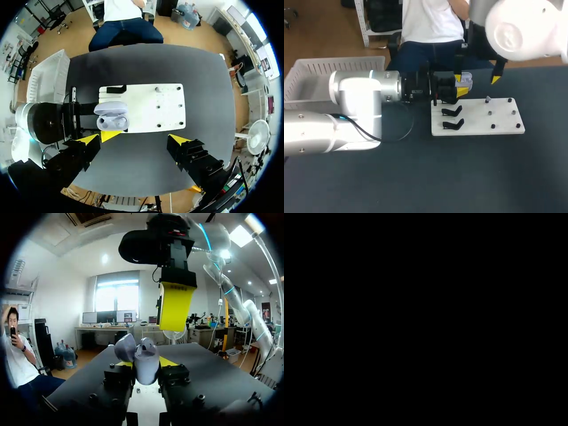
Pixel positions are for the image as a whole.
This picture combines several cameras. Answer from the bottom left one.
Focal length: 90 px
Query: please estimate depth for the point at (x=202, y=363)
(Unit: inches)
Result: 13.1 in
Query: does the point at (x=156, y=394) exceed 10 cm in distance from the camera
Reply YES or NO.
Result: YES
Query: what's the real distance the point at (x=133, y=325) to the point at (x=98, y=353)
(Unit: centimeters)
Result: 123.2 cm
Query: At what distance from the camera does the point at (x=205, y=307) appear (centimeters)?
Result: 266.2 cm
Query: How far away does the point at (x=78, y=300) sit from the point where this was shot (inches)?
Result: 92.1 in
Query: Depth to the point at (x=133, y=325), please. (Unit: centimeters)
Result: 247.8 cm
